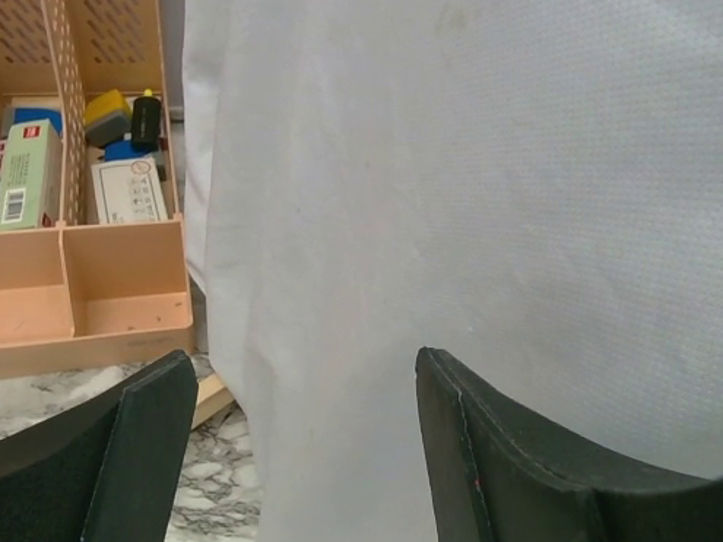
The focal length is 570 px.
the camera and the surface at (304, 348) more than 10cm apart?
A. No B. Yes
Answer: B
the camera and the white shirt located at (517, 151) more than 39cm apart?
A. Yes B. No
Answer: B
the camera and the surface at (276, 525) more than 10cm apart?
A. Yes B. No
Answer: A
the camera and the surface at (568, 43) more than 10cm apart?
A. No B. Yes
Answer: B
